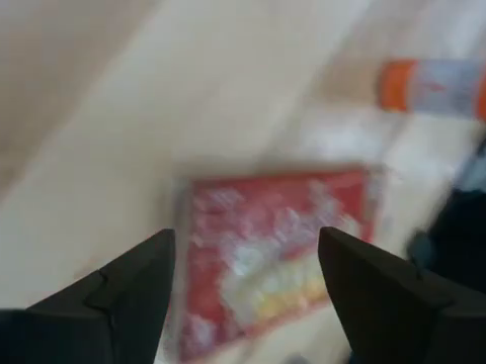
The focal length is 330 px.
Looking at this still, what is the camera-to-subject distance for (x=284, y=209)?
0.186 metres

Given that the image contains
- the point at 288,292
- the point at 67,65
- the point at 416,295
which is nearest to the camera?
the point at 416,295

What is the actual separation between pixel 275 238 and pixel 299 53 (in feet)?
0.338

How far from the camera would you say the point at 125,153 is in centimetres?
13.9

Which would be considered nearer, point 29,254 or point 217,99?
point 29,254

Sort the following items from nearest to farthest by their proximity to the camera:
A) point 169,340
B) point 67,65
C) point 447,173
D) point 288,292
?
point 67,65
point 169,340
point 288,292
point 447,173

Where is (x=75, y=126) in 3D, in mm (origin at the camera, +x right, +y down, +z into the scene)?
(-65, -22, 124)

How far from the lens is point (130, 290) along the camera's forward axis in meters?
0.064

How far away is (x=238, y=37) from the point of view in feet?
0.510

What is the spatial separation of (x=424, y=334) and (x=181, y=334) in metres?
0.139

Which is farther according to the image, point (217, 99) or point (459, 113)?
point (459, 113)

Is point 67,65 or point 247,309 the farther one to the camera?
point 247,309

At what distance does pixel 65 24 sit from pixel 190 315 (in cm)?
14.2

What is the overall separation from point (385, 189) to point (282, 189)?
0.138 m

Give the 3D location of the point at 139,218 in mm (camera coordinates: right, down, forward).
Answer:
(-49, 17, 152)

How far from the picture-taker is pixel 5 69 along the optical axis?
0.346 ft

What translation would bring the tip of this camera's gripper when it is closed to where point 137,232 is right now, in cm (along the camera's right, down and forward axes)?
(-5.4, 0.4, 4.4)

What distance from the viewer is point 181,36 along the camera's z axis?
13.9cm

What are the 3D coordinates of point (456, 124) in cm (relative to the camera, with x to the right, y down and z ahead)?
(20.0, -5.4, 32.0)

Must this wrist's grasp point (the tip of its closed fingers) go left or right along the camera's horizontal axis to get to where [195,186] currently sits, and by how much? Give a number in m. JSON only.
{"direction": "left", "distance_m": 0.025}

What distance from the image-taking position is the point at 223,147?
0.554 feet

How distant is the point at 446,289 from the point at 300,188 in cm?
12.4

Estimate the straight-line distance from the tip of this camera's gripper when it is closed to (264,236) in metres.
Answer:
0.075

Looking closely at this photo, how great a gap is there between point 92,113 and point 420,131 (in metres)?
0.263

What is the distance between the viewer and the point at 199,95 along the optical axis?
0.499 feet

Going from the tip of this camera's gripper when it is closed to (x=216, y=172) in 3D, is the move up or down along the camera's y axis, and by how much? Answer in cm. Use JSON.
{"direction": "up", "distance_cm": 2.5}

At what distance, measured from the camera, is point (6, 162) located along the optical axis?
0.113 metres
